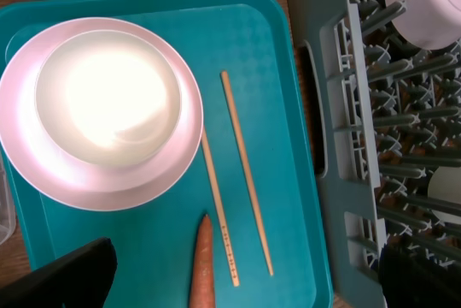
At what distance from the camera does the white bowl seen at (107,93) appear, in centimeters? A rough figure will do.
Its depth is about 28 cm.
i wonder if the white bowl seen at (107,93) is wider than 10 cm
yes
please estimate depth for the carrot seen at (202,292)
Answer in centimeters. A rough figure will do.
Approximately 29 cm.
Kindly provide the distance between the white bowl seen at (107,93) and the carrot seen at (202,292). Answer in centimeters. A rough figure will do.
23 cm or so.
